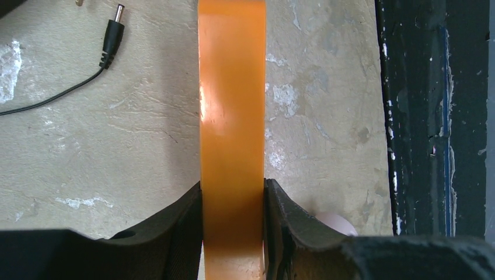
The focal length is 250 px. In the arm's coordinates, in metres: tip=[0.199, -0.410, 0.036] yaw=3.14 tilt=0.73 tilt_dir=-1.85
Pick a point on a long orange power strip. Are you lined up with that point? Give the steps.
Long orange power strip: pixel (231, 18)
Spot straight below the gripper: (237, 183)
Offset right in the picture ≈ -0.009 m
Offset up in the picture ≈ 0.081 m
Picture right, in the arm's axes = (cos(yaw), sin(yaw)) = (cos(3.14), sin(3.14)) = (-1.000, 0.002)
Picture up, in the arm's axes = (-sin(yaw), cos(yaw)) = (-0.002, -1.000)
Move = offset right × picture right + offset up × picture up = -0.009 × (-1.000, 0.002) + 0.081 × (-0.002, -1.000) = (0.009, -0.081) m
Target = tip + move = (0.199, -0.410) + (0.009, -0.081) = (0.208, -0.491) m
Distance to move = √(0.009² + (-0.081)²) = 0.081 m
Lined up (within 0.02 m)? 0.081 ≥ 0.02, so no
